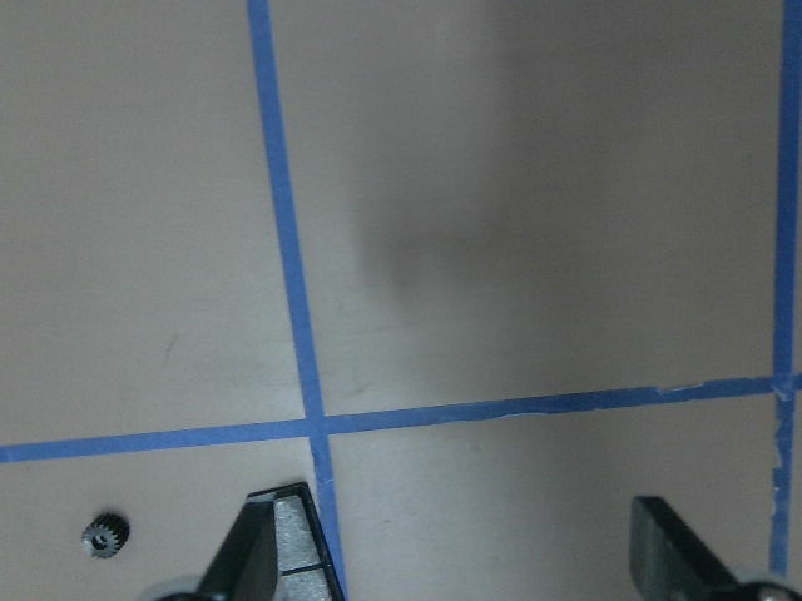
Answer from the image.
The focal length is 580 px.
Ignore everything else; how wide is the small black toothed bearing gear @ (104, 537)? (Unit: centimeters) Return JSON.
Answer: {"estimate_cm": 2.1}
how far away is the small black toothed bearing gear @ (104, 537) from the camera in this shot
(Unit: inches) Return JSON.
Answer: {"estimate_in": 12.6}
